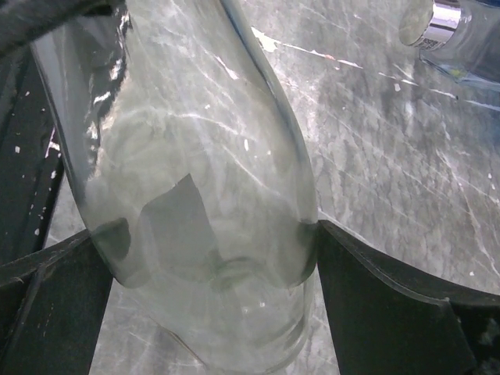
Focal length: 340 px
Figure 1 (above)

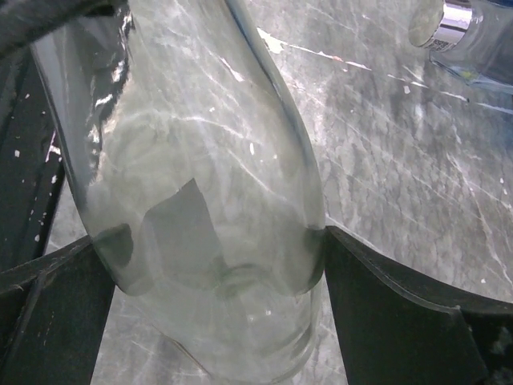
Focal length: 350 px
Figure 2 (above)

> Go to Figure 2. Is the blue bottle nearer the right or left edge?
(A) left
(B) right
B
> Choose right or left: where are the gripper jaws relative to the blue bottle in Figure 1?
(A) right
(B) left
B
